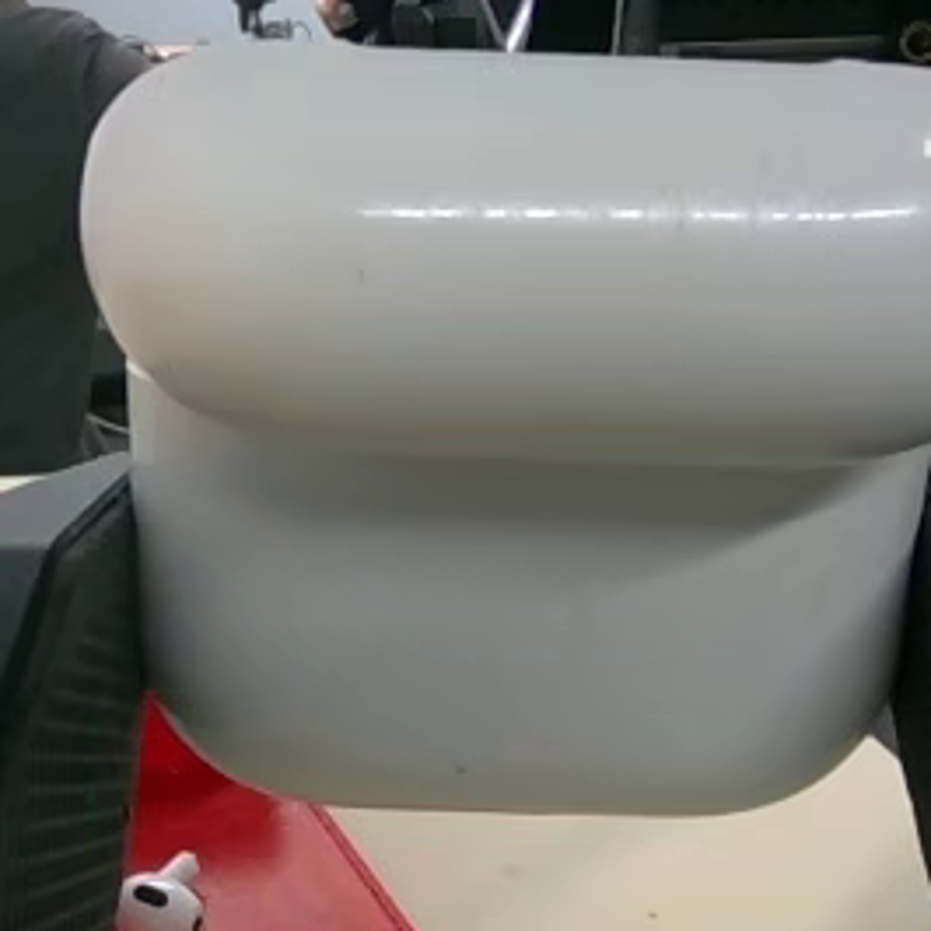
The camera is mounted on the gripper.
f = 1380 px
By my estimate, the case is 7.7 cm from the camera.
The case is approximately 4.8 cm in width.
